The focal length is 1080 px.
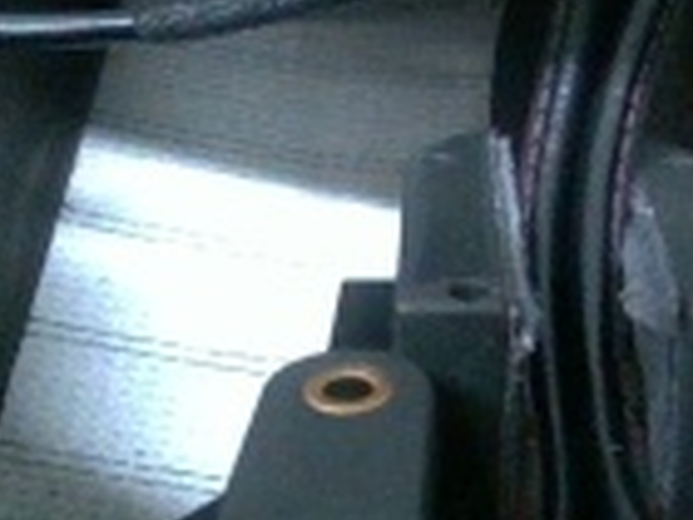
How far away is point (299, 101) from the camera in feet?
0.69

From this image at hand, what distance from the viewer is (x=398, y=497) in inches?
2.48

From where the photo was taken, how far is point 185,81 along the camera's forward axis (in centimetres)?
21.0

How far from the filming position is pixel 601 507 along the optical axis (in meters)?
0.08
